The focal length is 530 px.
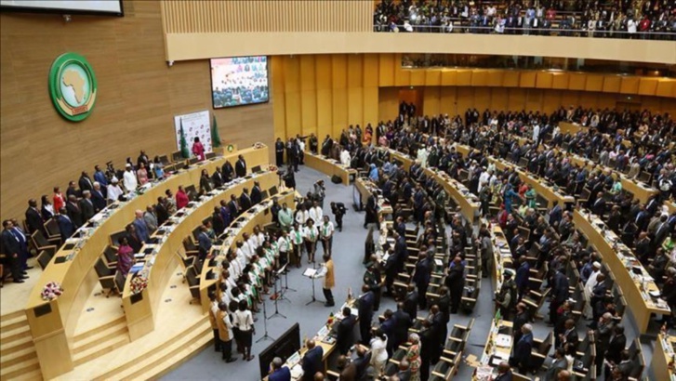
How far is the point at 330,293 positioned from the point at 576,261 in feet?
18.6

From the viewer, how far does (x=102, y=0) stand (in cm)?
1453

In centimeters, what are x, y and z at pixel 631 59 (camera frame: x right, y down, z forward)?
(1215, -544, 2200)

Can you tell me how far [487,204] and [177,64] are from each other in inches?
450

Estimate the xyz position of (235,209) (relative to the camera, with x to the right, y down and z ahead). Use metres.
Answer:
(-2.89, 0.54, 15.03)

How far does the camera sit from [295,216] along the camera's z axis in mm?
14648

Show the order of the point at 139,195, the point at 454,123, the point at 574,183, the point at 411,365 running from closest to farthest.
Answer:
the point at 411,365, the point at 139,195, the point at 574,183, the point at 454,123

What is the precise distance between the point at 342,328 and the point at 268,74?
48.3 feet

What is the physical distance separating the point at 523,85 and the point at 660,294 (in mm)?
20425

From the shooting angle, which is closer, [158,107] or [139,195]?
[139,195]

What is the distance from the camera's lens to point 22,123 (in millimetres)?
2545

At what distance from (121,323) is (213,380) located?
2.18 m

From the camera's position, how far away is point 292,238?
528 inches

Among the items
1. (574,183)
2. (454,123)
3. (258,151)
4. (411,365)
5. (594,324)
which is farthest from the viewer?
(454,123)

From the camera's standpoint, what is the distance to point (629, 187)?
17.1 metres

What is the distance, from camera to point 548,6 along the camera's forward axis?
25.8 meters

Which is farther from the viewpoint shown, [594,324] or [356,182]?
[356,182]

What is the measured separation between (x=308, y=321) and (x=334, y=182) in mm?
9900

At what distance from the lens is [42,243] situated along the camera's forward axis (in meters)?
11.1

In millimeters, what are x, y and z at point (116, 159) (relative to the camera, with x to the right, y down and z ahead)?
(-6703, -943, 16109)

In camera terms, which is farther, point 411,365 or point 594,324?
point 594,324

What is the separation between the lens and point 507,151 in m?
21.3

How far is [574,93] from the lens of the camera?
29453 millimetres
